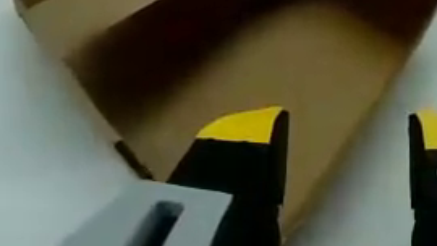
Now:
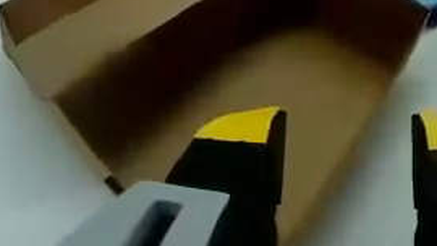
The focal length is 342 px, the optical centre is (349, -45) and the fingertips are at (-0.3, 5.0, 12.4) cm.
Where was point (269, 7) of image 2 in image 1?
out of view
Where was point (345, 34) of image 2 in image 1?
[361, 7]
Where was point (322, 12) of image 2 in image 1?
out of view
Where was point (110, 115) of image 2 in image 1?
[123, 79]
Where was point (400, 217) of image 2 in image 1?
[399, 208]
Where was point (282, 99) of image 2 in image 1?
[295, 73]
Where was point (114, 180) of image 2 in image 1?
[124, 146]
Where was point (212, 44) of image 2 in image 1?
[231, 9]
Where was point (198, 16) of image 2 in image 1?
out of view
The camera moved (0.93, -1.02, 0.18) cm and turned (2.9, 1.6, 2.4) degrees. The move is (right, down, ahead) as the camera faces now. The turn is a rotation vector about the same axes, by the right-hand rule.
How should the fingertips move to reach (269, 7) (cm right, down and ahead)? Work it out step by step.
In image 1: out of view, so can't triangulate
Depth by eye: about 35.4 cm
Right of the camera: about -8.5 cm
Down from the camera: about 5.5 cm
Offset = (right, down, depth) - fingertips = (-8.5, 5.5, 35.4) - (-0.3, 5.0, 12.4) = (-8.2, 0.5, 23.0) cm
Would closing now pinch that exact spot? no
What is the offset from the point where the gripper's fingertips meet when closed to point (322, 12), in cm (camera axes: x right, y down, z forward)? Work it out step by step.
In image 1: out of view, so can't triangulate
Depth by eye: about 38.0 cm
Right of the camera = (x - centre x) * depth / focal length = (322 - 349) * 38.0 / 342 = -3.0 cm
Down from the camera = (y - centre y) * depth / focal length = (12 - (-45)) * 38.0 / 342 = 6.3 cm
Offset = (right, down, depth) - fingertips = (-3.0, 6.3, 38.0) - (-0.3, 5.0, 12.4) = (-2.7, 1.3, 25.6) cm
Would closing now pinch that exact spot? no
